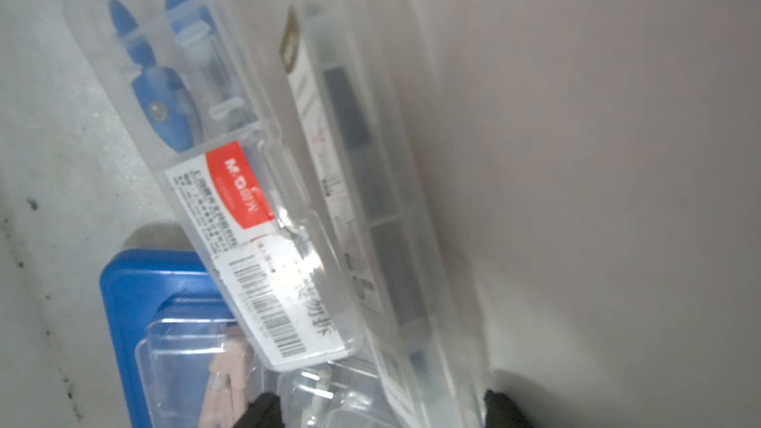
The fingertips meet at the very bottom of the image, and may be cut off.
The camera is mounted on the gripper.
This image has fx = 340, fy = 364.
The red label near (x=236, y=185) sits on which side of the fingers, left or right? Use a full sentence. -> Relative to the end effector, the red label near (x=236, y=185) falls on the left.
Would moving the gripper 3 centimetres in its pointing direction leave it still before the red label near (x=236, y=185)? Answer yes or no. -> no
